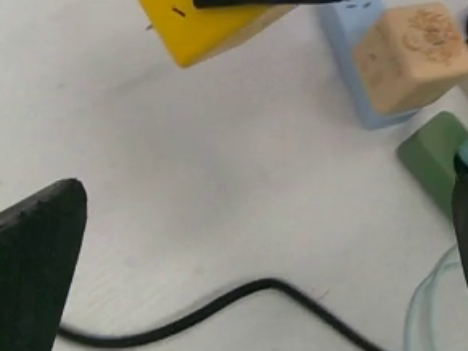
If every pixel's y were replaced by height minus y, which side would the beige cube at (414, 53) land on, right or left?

right

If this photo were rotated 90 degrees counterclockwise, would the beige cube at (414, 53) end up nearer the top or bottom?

top

